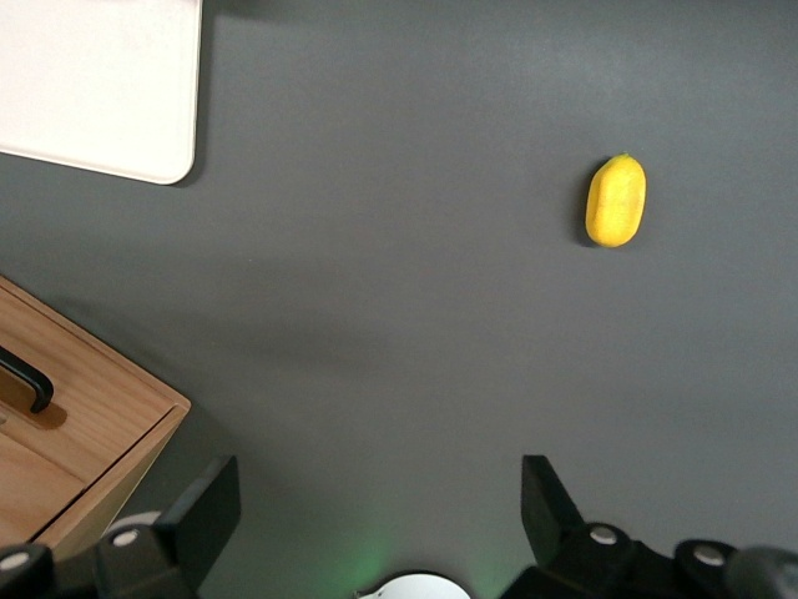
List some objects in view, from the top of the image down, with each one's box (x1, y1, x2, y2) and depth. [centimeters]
white tray: [0, 0, 202, 185]; 46.9 cm
yellow toy fruit: [586, 153, 646, 247]; 43.3 cm
wooden drawer box: [0, 277, 190, 558]; 41.4 cm

